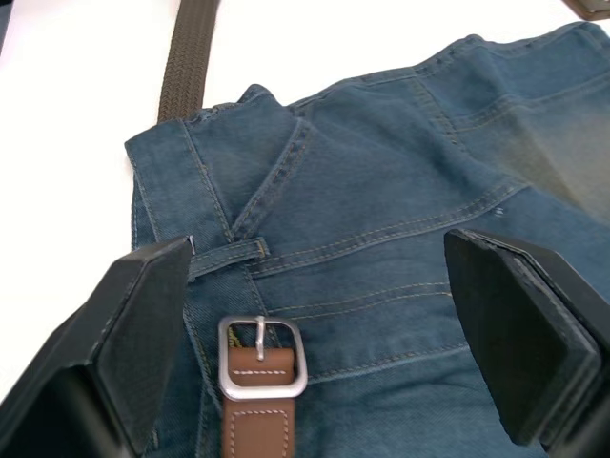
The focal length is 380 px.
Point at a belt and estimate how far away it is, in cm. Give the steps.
Location: (261, 385)
Edges: (221, 387), (304, 387)
Apparent span = 304 - 221 = 83 px
Physical span ~ 3.2 cm
Distance = focal length * physical span / apparent span = 380 * 3.2 / 83 = 14.7 cm
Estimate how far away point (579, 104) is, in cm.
30.6
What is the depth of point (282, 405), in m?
0.146
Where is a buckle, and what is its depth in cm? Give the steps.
Location: (233, 391)
Edges: (220, 358), (304, 357)
Apparent span = sqrt((304 - 220)**2 + (358 - 357)**2) = 84 px
Physical span ~ 3.4 cm
Distance = focal length * physical span / apparent span = 380 * 3.4 / 84 = 15.4 cm
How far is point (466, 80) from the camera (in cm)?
29.6
